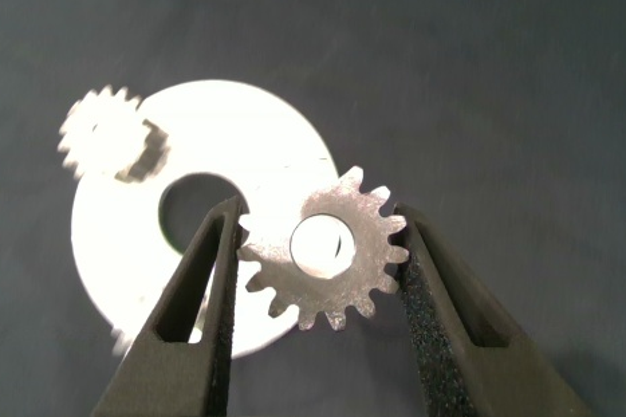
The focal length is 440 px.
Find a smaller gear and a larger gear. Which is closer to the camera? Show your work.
Smaller gear: pixel (102, 129), depth: about 20.3 cm
Larger gear: pixel (321, 294), depth: about 10.6 cm
Comparison: 10.6 < 20.3
Answer: larger gear
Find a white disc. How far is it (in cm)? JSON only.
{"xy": [243, 138], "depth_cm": 23.0}
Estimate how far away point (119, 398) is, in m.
0.068
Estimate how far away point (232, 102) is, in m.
0.232
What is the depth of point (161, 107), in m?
0.235
